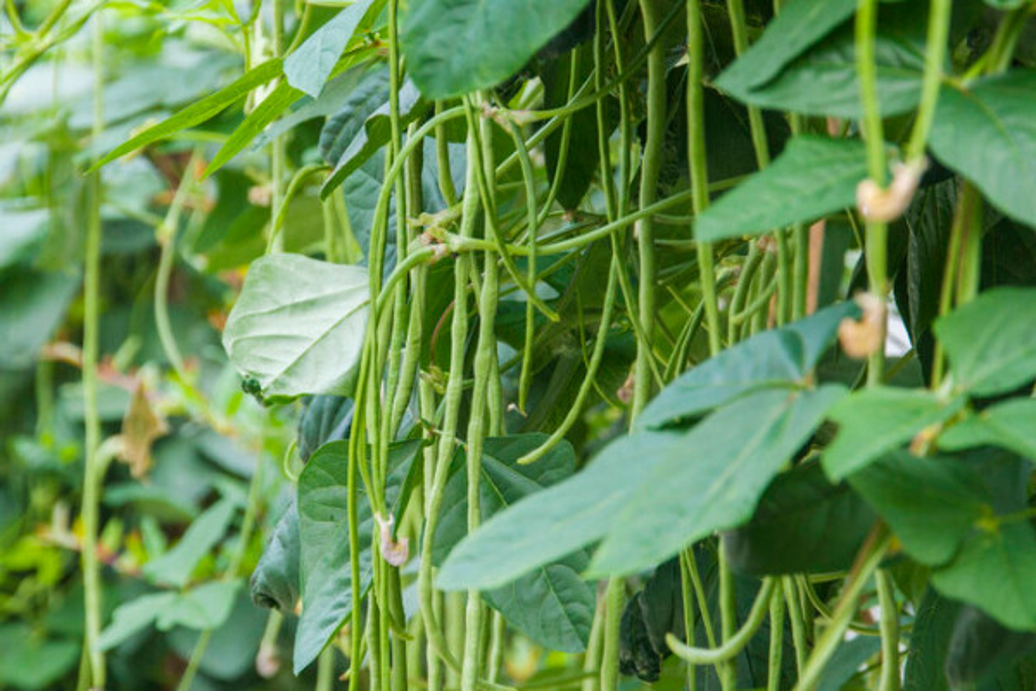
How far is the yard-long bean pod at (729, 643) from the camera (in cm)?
134.4
